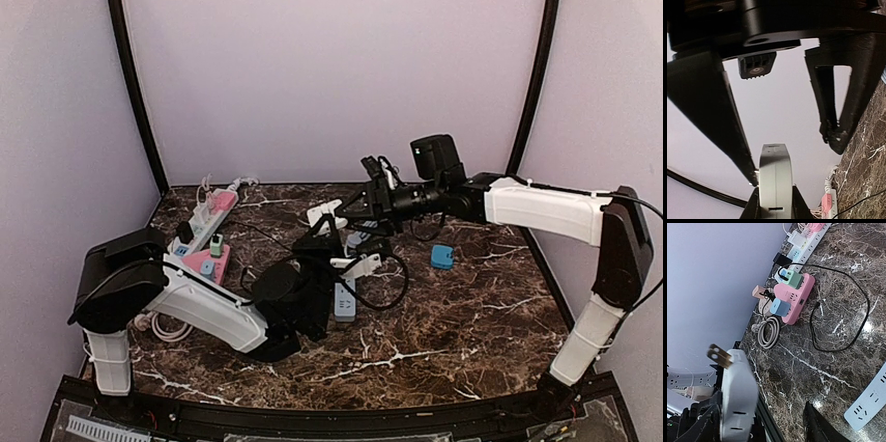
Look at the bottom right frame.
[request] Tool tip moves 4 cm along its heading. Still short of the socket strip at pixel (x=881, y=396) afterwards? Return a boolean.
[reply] True
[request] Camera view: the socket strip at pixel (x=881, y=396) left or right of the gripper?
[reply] Right.
